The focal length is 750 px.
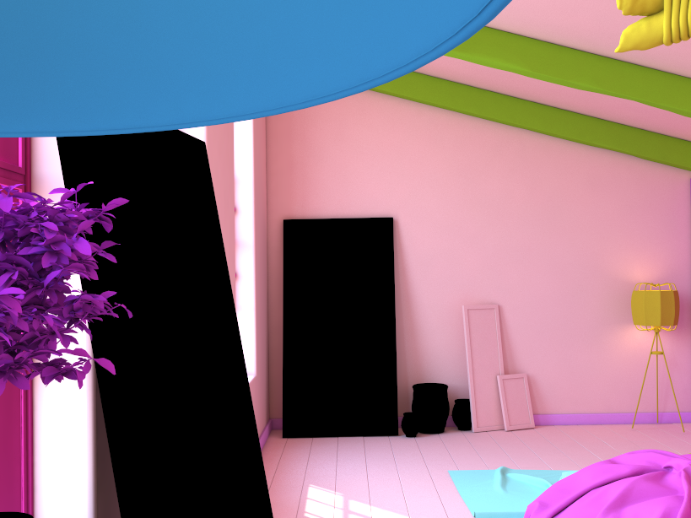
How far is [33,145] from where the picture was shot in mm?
2467

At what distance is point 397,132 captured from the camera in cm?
790

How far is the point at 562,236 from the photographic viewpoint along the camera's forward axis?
25.8 ft

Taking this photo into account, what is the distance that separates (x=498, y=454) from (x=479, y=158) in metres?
3.08

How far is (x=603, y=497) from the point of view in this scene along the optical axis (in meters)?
4.23

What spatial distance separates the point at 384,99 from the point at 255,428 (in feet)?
17.4

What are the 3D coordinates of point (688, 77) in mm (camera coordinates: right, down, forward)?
(2774, -1469, 6024)

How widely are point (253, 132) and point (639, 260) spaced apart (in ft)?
13.9

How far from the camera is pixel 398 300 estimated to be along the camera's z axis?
786 cm

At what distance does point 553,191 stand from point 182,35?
25.6 ft

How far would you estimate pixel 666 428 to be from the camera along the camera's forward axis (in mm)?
7542

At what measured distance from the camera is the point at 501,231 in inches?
310

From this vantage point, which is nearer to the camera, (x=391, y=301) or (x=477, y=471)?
(x=477, y=471)

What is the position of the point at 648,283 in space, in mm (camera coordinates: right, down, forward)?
(3105, 246, 7639)

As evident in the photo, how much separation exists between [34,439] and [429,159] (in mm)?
5999

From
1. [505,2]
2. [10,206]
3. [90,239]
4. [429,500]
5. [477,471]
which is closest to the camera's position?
[505,2]

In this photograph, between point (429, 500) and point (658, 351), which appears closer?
point (429, 500)

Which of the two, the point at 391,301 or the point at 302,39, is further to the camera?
the point at 391,301

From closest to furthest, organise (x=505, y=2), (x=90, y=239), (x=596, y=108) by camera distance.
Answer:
(x=505, y=2)
(x=90, y=239)
(x=596, y=108)

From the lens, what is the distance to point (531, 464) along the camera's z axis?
6.23m

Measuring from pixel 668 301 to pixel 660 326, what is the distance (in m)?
0.26

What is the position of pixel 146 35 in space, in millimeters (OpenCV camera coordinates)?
(-123, -138, 463)

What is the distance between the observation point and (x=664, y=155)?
776 cm
